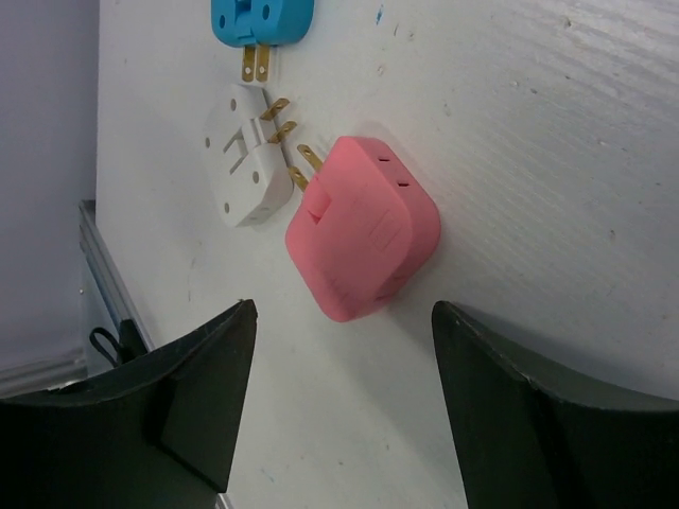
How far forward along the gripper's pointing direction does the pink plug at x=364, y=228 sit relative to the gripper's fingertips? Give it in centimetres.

roughly 2.4 cm

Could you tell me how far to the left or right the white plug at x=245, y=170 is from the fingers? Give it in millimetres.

49 mm to the left

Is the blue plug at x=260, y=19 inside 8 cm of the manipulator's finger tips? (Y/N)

N

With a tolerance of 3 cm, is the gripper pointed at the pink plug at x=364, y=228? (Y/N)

Y

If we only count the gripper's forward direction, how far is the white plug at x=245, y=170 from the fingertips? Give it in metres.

roughly 0.085 m

